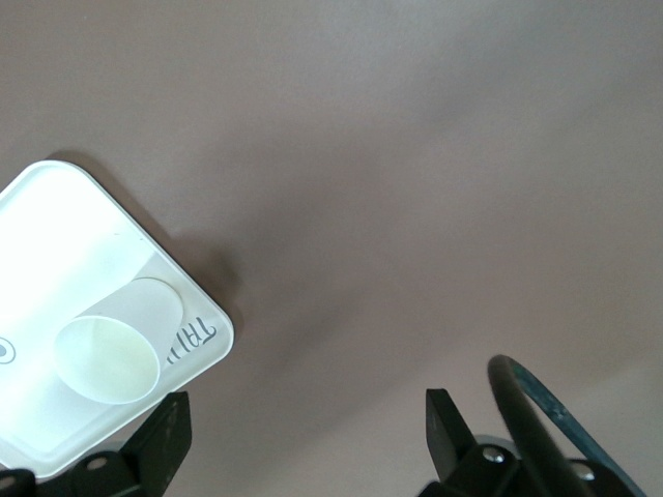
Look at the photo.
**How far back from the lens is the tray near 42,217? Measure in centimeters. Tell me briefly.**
Depth: 32.8 cm.

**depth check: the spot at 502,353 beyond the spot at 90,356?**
yep

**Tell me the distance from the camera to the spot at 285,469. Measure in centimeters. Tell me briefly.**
That's 43.4 cm.

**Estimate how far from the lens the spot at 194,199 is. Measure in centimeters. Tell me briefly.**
Maybe 32.6 cm.

